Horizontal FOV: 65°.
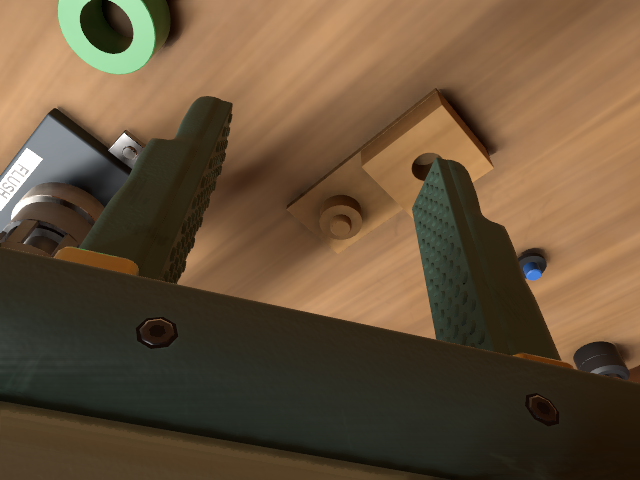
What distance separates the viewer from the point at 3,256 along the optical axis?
6.2 centimetres

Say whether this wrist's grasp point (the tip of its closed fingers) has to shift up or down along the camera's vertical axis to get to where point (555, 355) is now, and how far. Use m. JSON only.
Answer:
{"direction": "down", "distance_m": 0.046}

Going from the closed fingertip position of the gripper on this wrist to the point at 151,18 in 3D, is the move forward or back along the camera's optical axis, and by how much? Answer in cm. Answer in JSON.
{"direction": "forward", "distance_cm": 12.6}

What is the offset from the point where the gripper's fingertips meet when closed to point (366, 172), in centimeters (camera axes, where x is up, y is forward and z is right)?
(2.4, 21.1, 3.1)

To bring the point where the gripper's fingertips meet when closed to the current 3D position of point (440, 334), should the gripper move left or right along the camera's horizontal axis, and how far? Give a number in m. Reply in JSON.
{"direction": "right", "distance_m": 0.025}

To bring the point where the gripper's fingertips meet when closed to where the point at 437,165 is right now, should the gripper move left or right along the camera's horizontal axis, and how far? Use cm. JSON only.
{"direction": "right", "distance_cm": 3.2}

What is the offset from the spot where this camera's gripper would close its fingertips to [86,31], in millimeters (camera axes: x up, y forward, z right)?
(95, 135, -136)

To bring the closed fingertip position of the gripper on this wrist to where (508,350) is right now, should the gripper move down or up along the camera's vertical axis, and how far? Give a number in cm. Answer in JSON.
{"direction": "down", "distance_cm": 4.5}

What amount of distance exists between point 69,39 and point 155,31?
0.050 metres

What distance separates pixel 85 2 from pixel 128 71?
0.040 metres

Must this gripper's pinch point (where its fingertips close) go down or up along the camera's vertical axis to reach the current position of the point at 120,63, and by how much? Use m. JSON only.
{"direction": "up", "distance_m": 0.079}

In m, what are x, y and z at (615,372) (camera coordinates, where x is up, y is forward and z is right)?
(-0.120, 0.454, 0.268)

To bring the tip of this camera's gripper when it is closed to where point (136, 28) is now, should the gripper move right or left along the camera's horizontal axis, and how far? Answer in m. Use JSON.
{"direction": "left", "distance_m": 0.105}

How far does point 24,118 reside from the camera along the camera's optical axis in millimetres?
352

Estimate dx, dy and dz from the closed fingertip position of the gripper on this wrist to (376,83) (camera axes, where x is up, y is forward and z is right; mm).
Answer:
(78, 176, 34)

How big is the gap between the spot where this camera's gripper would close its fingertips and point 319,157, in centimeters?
21.5

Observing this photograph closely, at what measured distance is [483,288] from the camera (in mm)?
105

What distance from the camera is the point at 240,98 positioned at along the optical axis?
0.337m

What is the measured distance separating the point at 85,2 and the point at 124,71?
0.040 metres

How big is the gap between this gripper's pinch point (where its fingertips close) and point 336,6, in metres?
0.188
